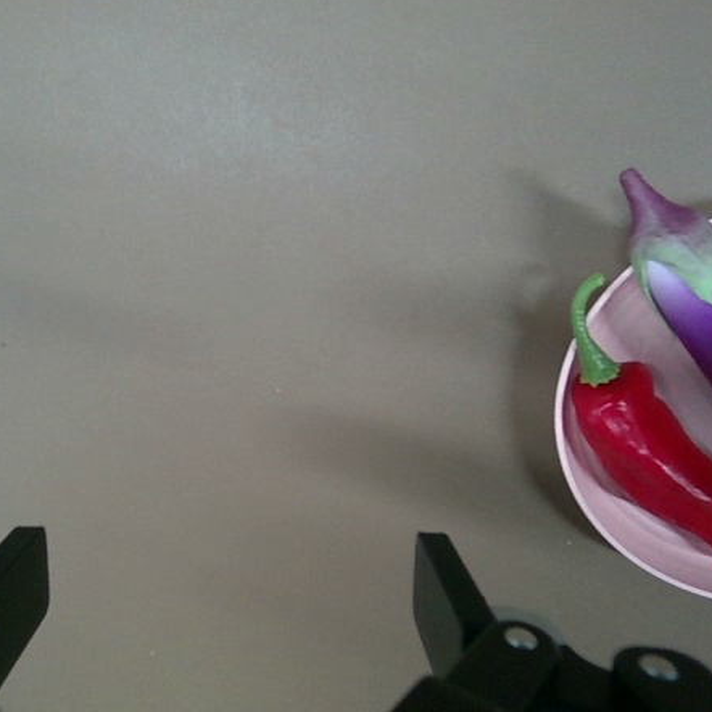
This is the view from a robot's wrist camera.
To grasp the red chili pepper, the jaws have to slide right.
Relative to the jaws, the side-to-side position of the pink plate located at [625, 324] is 190 mm right.
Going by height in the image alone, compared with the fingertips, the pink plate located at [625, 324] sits higher.
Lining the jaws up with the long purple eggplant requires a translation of 191 mm right and 68 mm up.
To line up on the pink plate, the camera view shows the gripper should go up.
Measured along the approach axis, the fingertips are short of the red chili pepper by 128 mm.
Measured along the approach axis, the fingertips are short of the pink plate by 157 mm.
